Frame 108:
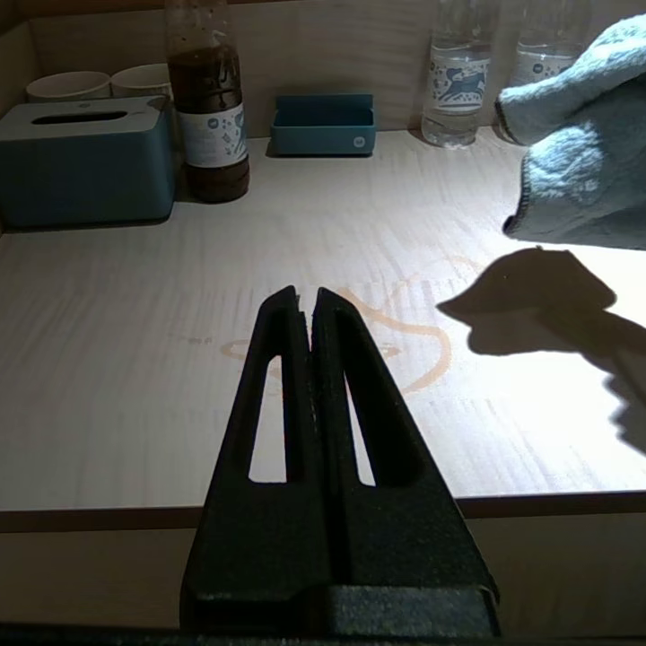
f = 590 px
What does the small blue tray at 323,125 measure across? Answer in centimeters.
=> 7.5 cm
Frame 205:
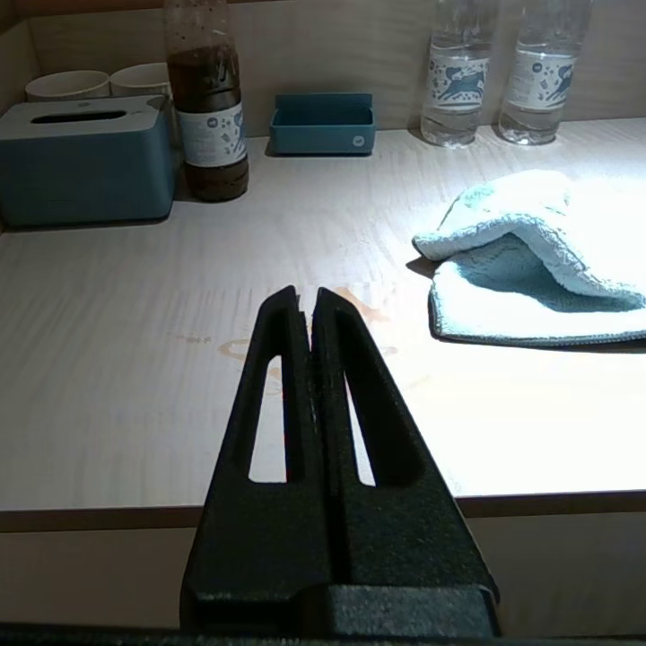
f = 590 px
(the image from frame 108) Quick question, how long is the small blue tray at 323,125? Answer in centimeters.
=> 12.0 cm
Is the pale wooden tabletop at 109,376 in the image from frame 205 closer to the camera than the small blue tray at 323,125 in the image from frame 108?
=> yes
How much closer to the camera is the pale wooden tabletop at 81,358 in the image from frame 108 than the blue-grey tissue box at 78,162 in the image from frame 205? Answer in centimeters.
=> 10.3 cm
